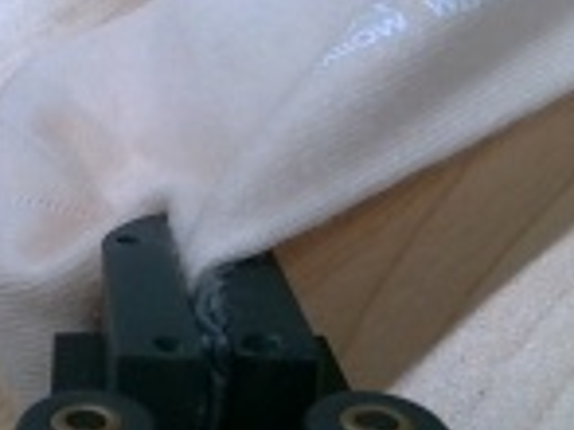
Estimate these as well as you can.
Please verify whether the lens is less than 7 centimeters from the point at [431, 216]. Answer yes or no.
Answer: no
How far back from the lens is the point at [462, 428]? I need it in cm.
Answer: 11.2 centimeters
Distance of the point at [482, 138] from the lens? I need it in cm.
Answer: 13.4 centimeters
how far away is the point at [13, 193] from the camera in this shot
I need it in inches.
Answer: 4.2 inches
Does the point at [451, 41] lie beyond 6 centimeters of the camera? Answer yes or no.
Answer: yes
